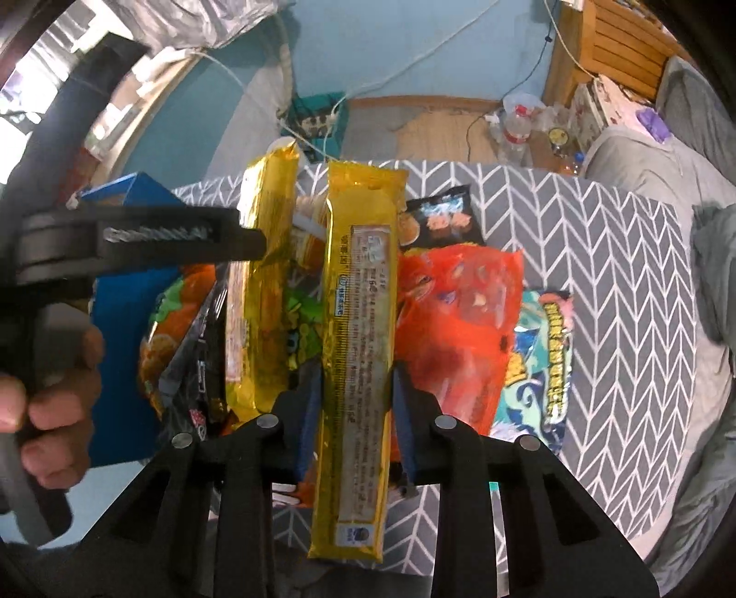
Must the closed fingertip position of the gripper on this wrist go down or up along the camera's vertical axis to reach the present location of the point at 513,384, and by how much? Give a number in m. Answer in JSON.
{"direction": "down", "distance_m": 0.023}

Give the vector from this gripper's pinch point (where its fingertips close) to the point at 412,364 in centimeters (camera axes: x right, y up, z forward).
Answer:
(2.8, 0.1, 1.4)

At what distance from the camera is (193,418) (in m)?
0.17

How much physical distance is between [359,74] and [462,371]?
4.342 feet

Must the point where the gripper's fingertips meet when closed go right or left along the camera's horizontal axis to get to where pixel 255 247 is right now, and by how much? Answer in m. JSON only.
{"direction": "left", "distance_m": 0.053}

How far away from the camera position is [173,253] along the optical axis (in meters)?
0.09

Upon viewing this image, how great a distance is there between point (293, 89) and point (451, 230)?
1.21m

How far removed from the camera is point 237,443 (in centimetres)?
6.5

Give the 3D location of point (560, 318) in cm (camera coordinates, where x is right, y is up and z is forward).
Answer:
(14.2, -1.5, 16.0)

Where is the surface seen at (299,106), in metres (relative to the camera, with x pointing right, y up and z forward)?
(-0.273, 0.908, 1.112)

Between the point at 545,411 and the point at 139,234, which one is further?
the point at 545,411

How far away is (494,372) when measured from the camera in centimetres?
14.7

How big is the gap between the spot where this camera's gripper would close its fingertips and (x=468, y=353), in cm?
6.1

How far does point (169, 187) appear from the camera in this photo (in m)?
0.59

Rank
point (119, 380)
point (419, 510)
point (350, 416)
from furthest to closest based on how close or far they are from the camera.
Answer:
1. point (119, 380)
2. point (419, 510)
3. point (350, 416)

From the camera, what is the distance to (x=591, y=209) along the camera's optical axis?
0.20 metres

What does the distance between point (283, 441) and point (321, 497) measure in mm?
53

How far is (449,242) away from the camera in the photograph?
0.20 m

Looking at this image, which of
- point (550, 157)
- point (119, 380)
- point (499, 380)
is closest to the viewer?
point (499, 380)

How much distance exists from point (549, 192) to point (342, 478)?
0.919 feet

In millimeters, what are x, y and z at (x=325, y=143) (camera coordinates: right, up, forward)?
(-123, 621, 1024)

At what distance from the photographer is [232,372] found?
16.5 cm

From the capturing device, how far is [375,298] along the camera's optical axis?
0.12 m

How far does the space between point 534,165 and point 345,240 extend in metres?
1.06

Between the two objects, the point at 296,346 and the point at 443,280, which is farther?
the point at 296,346

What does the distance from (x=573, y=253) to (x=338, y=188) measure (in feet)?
0.70

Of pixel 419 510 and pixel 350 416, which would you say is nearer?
pixel 350 416
